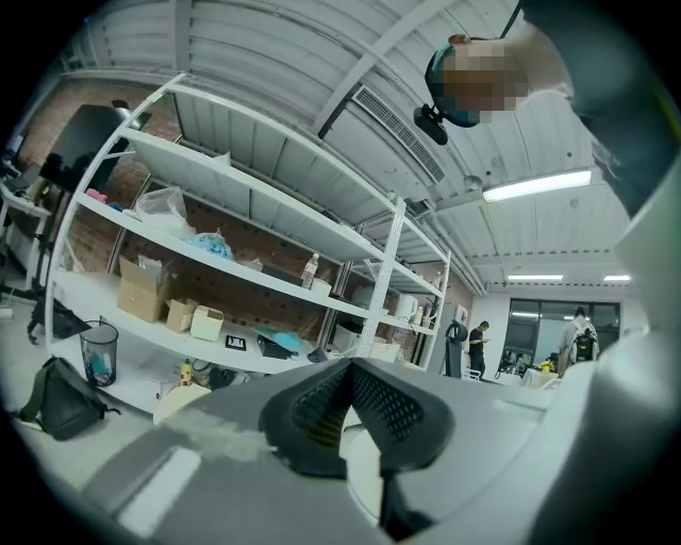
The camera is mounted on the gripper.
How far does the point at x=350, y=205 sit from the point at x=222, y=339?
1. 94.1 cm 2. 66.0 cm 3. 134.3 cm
3. 134.3 cm
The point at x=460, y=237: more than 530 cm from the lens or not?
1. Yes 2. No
2. No
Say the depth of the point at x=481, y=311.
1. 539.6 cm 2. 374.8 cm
2. 374.8 cm
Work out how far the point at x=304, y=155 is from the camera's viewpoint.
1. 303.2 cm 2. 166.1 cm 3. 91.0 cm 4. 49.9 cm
3. 91.0 cm
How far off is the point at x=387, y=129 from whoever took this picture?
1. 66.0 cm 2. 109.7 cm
2. 109.7 cm
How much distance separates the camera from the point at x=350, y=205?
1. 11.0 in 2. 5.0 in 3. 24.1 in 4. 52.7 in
4. 52.7 in
